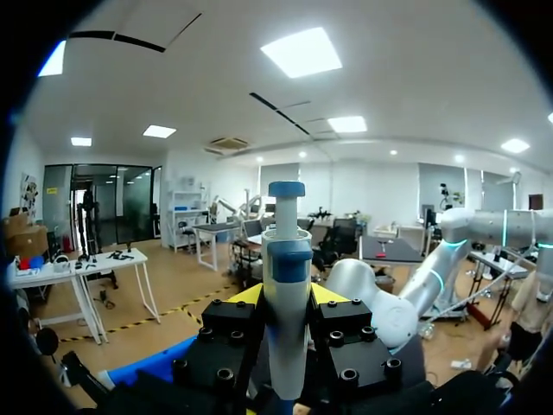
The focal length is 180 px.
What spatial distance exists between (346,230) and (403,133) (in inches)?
86.12

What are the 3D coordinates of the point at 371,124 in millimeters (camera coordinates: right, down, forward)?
(1468, -1567, 2586)

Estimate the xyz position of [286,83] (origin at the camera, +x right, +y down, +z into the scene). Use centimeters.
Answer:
(1.1, -153.5, 171.7)

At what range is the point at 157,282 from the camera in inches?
88.04

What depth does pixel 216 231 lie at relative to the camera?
300.7 cm

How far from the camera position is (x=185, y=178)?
14.016 feet

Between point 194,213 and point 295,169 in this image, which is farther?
point 295,169

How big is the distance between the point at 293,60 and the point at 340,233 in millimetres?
2827

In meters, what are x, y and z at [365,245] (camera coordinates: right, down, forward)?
(1.001, 0.369, 2.115)

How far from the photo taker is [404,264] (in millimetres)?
1457

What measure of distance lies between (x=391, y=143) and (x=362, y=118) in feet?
3.79

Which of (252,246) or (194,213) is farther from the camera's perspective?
(194,213)

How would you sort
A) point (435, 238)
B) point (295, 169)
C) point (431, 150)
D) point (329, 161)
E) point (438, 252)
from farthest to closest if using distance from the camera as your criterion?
point (295, 169) → point (329, 161) → point (435, 238) → point (431, 150) → point (438, 252)

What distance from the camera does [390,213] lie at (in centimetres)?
446.4

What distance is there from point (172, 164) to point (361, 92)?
4.55 meters

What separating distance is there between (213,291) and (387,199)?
466.4cm

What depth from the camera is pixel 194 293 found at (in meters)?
2.14

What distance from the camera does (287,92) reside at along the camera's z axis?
75.44 inches

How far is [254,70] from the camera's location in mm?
1453

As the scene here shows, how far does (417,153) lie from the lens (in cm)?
329.2

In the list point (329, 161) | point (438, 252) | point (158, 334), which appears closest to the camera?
point (438, 252)

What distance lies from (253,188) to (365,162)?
3.87 m

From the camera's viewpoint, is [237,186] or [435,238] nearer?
[435,238]
